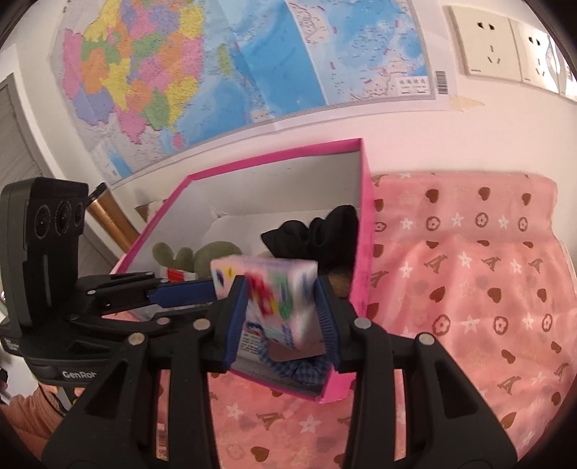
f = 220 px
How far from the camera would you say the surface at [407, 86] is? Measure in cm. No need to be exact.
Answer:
It's 18 cm away.
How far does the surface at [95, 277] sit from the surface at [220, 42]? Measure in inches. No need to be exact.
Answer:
Estimated: 12 in.
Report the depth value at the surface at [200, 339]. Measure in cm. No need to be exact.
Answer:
About 7 cm.
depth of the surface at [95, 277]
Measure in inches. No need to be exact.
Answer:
Close to 5 in.
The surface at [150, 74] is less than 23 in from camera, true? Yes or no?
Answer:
Yes.
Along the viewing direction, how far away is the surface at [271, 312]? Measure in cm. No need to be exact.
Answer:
12 cm.
